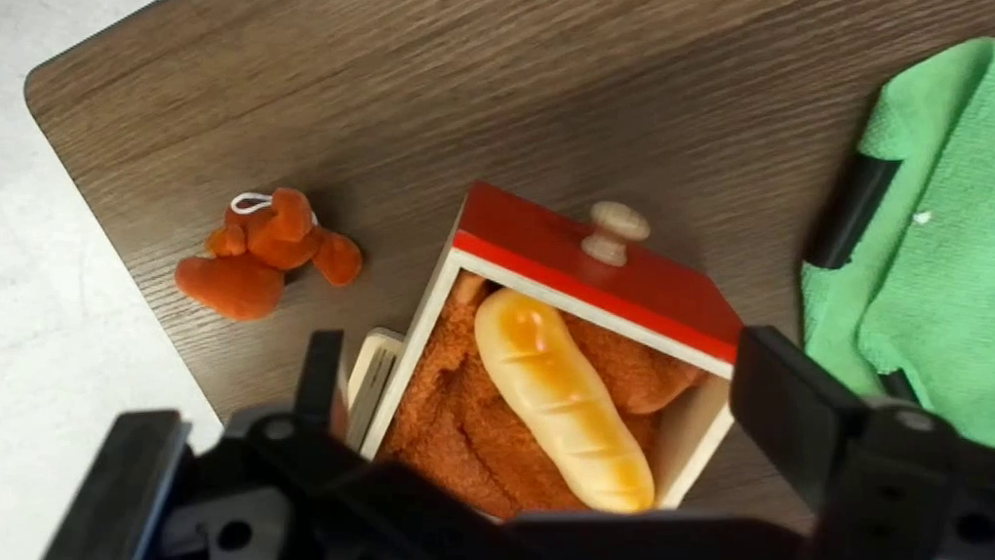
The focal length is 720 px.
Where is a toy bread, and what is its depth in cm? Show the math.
Location: (565, 398)
Opposite edges: (528, 429), (603, 382)
Size in the image = √((603 - 528)² + (429 - 382)²) = 89 px
Actual size ≈ 3.1 cm
Depth = focal length × actual size / size in the image = 720 × 3.1 / 89 = 25.1 cm
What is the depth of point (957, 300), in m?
0.28
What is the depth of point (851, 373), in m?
0.31
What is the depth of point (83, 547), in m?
0.09
